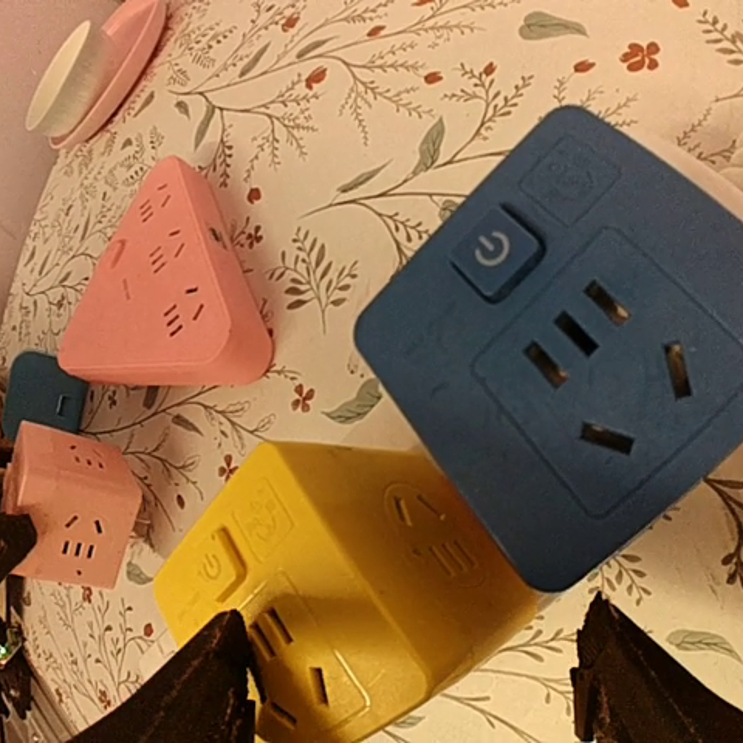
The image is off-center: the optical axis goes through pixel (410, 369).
Using the camera's axis convention (x forward, y right, z down), give the vector in centimetres that goes from the gripper's fingertips to the small blue adapter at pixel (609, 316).
Answer:
(-2.3, 2.7, -6.0)
